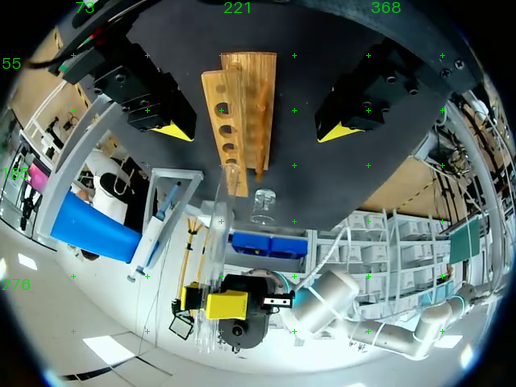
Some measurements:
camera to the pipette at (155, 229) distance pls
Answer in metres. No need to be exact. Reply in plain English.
In this image, the depth of the pipette at (155, 229) is roughly 0.28 metres.
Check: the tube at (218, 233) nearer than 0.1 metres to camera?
nope
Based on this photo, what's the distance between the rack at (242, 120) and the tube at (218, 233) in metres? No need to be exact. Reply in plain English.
As the crow flies, the rack at (242, 120) to the tube at (218, 233) is 0.12 metres.
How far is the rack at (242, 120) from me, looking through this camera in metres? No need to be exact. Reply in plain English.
As far as I can tell, the rack at (242, 120) is 0.17 metres from the camera.
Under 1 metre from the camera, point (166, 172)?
yep
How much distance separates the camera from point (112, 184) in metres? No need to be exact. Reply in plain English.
From the viewpoint of this photo, point (112, 184) is 0.84 metres away.
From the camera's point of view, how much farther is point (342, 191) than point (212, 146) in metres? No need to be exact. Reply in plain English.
The distance from the camera to point (342, 191) exceeds that to point (212, 146) by 0.08 metres.
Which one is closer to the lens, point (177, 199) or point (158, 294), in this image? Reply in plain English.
Of point (177, 199) and point (158, 294), the one in front from the camera's view is point (177, 199).
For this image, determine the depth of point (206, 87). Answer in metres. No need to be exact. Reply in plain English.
The camera's distance to point (206, 87) comes out to 0.13 metres.
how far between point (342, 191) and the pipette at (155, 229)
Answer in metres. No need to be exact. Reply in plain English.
Straight-line distance, point (342, 191) to the pipette at (155, 229): 0.45 metres.
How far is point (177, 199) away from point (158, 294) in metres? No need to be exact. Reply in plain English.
Measured in 3D, the distance from point (177, 199) to point (158, 294) is 2.36 metres.
